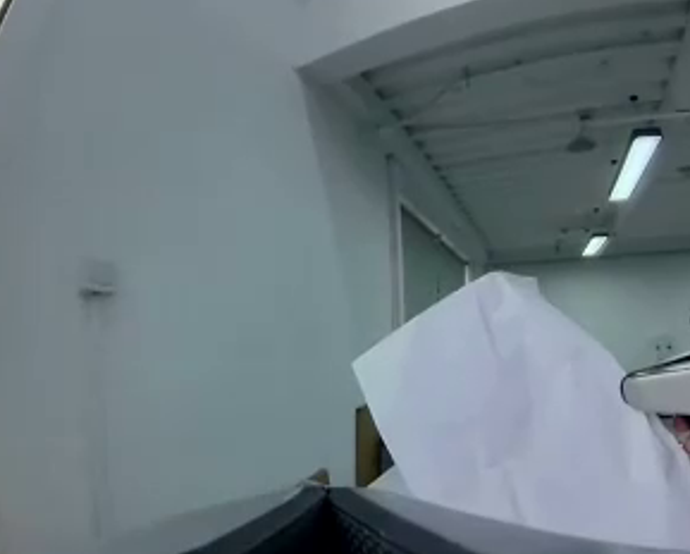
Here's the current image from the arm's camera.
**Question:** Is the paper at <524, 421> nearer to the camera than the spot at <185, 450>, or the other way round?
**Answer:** the paper at <524, 421>

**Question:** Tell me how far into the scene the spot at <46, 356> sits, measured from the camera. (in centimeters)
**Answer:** 63.2 cm

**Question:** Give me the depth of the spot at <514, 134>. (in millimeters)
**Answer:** 2613 mm

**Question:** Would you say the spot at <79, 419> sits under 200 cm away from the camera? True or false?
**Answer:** true

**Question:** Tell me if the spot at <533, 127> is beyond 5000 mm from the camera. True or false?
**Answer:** false

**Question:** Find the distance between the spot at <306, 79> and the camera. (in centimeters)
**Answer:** 171.3 cm

